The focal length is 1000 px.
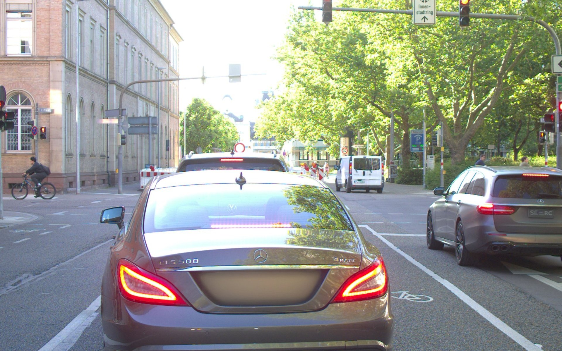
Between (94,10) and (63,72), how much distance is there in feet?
22.2

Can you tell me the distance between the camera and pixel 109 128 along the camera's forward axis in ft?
177

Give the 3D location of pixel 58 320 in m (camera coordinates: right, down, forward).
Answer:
(-2.13, 1.43, 9.69)

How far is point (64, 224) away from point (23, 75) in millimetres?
21463

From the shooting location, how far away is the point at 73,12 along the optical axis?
44.7 meters

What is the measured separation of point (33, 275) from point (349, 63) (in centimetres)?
5450

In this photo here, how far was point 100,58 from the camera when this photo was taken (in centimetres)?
5269

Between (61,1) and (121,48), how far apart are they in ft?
41.1

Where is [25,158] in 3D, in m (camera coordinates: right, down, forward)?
(-11.21, -0.57, 44.34)

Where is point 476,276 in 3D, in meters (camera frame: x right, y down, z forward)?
(2.66, 1.40, 13.51)

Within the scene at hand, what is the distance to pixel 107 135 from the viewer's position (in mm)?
53678

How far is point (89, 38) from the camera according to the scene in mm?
49571

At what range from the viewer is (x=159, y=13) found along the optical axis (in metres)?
73.4

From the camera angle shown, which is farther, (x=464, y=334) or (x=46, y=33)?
(x=46, y=33)

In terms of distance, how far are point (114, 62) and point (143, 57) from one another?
10001mm

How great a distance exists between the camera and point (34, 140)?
47.4 metres

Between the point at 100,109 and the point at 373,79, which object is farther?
the point at 373,79

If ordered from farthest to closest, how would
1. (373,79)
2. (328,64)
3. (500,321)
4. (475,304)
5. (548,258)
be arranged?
(328,64)
(373,79)
(548,258)
(475,304)
(500,321)

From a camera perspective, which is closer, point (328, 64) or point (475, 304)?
point (475, 304)

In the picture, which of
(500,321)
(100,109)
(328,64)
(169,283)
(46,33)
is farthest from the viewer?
(328,64)

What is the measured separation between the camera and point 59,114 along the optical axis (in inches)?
1744

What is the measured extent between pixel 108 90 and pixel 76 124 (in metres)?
7.72

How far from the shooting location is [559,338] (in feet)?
28.9
